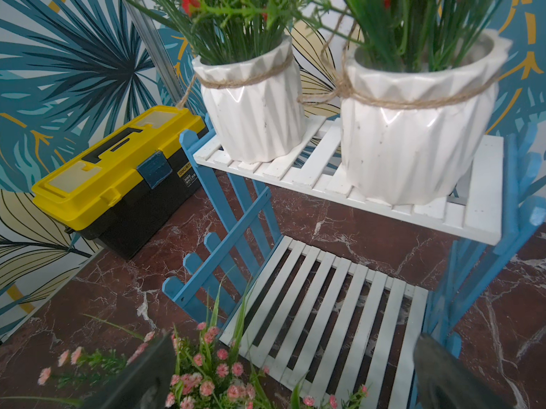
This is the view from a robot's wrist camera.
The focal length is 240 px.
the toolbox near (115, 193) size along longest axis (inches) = 13.3
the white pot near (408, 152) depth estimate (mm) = 137
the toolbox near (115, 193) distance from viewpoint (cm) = 47.5
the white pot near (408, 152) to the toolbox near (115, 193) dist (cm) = 53.9
